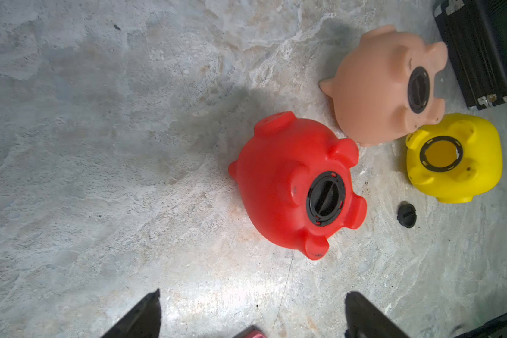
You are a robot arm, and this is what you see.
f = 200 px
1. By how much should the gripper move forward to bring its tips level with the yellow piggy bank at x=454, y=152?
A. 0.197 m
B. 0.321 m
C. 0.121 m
A. 0.197 m
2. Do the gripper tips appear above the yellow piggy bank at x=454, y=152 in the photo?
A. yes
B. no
B. no
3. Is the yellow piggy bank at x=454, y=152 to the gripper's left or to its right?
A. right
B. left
A. right
